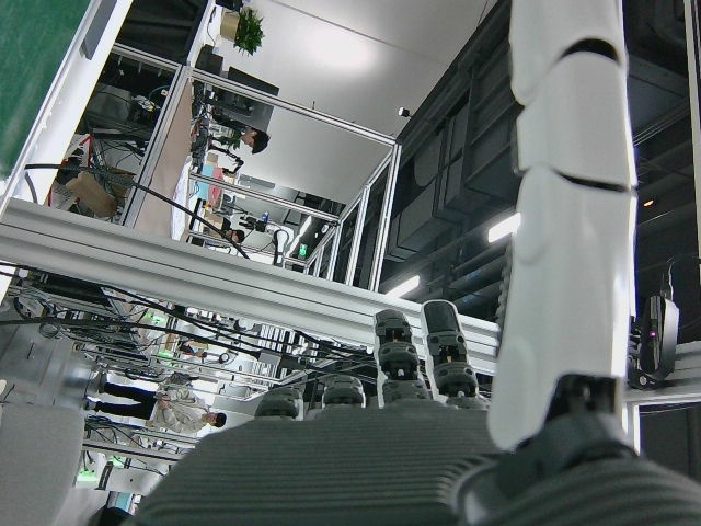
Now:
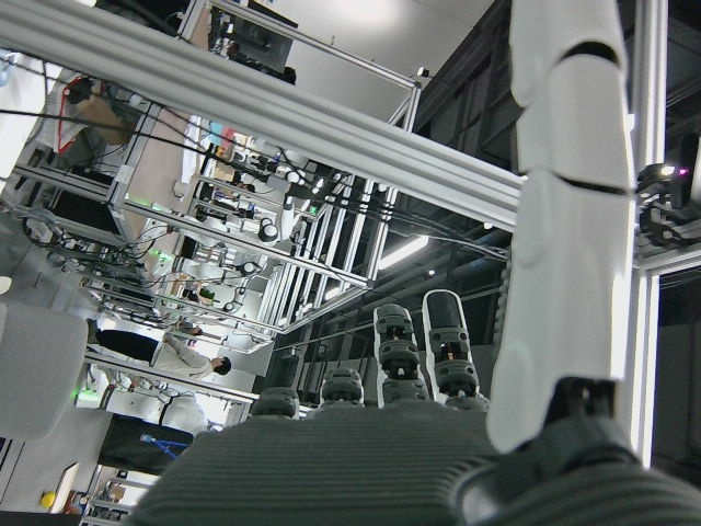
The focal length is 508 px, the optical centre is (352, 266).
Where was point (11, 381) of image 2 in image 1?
[10, 482]
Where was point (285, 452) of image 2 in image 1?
on the gripper
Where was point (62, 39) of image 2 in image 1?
[57, 253]
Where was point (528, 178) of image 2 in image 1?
on the gripper
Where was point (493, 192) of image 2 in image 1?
[477, 344]
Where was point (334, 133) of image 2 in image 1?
[321, 308]
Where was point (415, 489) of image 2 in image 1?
on the gripper
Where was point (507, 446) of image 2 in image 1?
on the gripper
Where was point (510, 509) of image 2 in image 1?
on the gripper
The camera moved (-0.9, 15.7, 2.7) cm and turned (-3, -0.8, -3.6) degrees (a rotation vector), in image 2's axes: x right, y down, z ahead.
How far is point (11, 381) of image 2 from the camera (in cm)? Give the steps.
In image 1: (10, 482)
Lens distortion: small
Corrected for the turn = (10, 482) rotated by (3, 0.8, 3.6) degrees = (15, 429)
Disparity in y = 429 - 381 = 48 px
Pixels from centre = 429 - 266 = 163 px
Depth = (focal length * move down - pixels from centre * move ahead) / disparity = (508 * 15.7 - 163 * 2.7) / 48 = (7975.6 - 440.1) / 48 = 7535.5 / 48 = 157.0 cm
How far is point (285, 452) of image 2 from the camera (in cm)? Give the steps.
In image 1: it moves with the camera, so can't triangulate
Estimated depth ~ 10.9 cm
